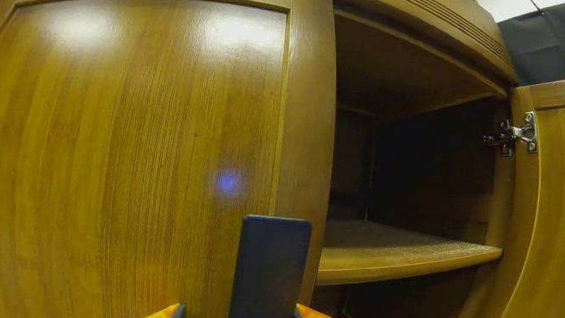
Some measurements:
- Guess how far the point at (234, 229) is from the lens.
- 0.139 m.
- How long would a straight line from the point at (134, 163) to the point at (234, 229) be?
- 0.066 m.
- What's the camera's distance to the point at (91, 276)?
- 0.111 m.
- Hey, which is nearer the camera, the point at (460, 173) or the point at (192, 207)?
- The point at (192, 207).
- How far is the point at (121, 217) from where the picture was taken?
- 0.121 m.
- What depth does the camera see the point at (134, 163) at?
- 0.127 m.
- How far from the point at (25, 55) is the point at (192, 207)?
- 0.161 m.
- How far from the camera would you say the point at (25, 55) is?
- 0.104 m.
